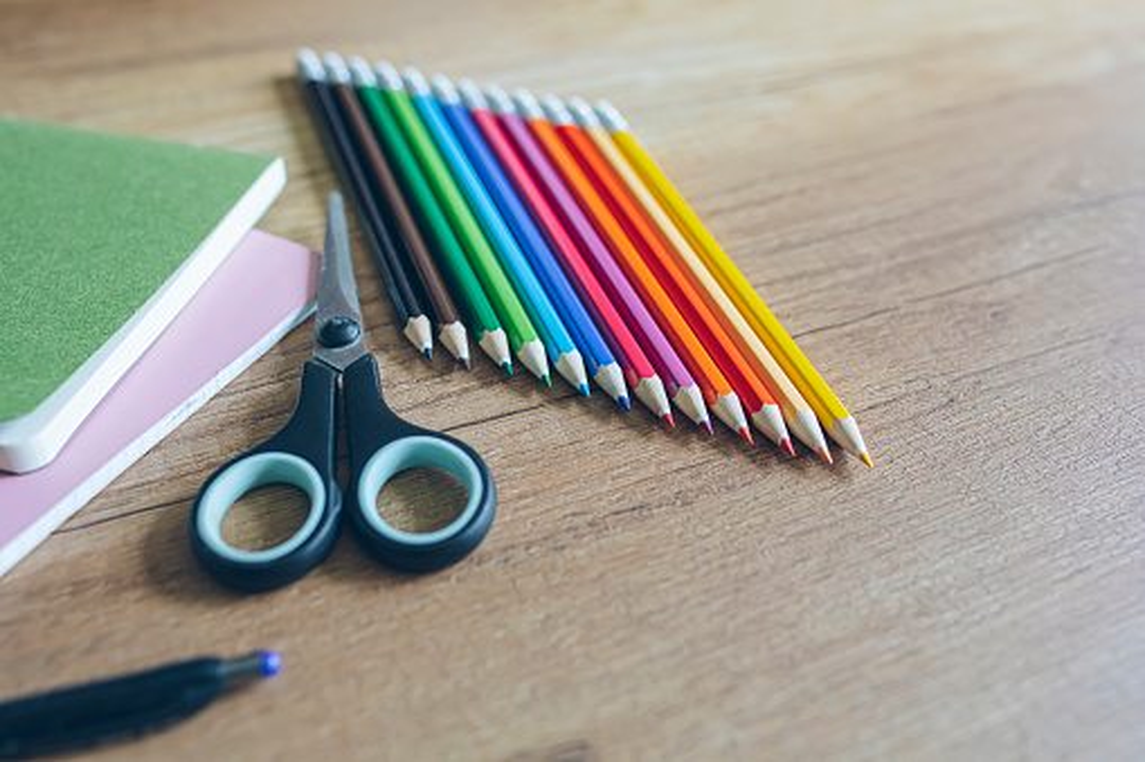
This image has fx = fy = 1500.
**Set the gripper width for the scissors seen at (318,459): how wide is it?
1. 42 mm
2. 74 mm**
2

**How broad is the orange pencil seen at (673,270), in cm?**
0.7 cm.

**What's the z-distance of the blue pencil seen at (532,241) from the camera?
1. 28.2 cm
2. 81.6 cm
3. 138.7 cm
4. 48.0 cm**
4

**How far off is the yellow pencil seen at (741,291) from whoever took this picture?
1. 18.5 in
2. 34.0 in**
1

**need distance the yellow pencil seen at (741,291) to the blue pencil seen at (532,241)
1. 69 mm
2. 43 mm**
1

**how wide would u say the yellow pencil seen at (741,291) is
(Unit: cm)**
0.7 cm.

